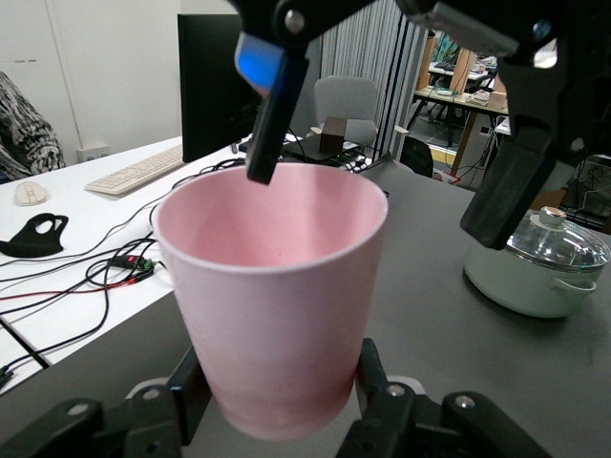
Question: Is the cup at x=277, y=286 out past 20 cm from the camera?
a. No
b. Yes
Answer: a

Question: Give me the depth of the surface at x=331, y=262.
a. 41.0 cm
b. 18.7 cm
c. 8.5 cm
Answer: c

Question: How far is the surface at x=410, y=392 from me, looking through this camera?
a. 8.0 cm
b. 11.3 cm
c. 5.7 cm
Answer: b

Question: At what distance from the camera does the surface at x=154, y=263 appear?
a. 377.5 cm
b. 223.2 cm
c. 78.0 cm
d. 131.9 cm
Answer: c

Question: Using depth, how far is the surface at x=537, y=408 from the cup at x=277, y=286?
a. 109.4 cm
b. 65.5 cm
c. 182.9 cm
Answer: b

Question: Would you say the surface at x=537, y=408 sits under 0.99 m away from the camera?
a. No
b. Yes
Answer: b

